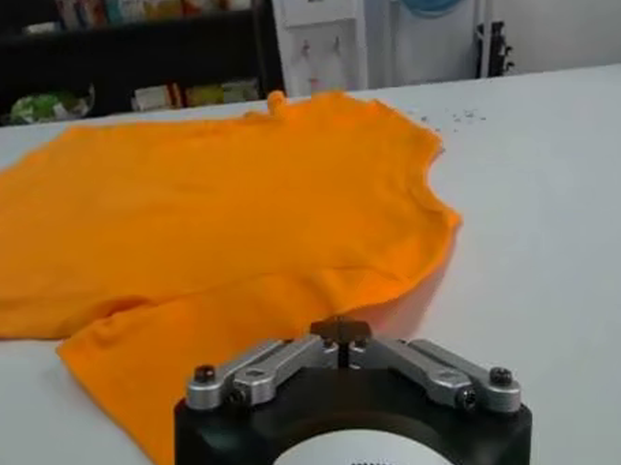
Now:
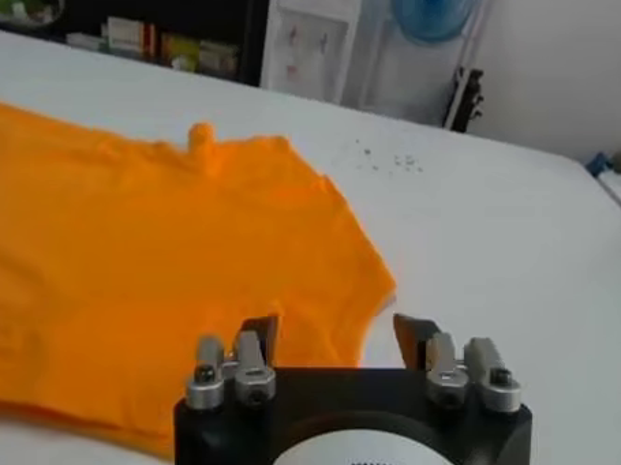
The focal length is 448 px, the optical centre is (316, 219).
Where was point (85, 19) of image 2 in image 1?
[114, 101]
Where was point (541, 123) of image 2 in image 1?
[579, 53]
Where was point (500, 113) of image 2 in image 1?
[530, 57]
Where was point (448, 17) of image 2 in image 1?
out of view
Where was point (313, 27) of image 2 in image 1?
[323, 34]
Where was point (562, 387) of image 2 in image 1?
out of view
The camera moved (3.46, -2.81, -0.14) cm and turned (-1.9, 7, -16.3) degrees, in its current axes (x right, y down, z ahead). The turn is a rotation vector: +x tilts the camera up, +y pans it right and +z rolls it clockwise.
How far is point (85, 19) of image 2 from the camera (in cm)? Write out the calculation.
In image 1: (114, 101)
Lens distortion: small
With the camera's turn undone = (114, 101) rotated by (1.9, -7, 16.3) degrees = (90, 13)
Shift in y = 13 - 19 = -6 px, too small to triangulate
Depth ≈ 184.0 cm
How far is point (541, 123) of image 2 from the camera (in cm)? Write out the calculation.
In image 1: (579, 53)
Lens distortion: small
With the camera's turn undone = (579, 53) rotated by (1.9, -7, 16.3) degrees = (548, 117)
Shift in x = 548 - 541 = 7 px, too small to triangulate
Depth ≈ 193.3 cm
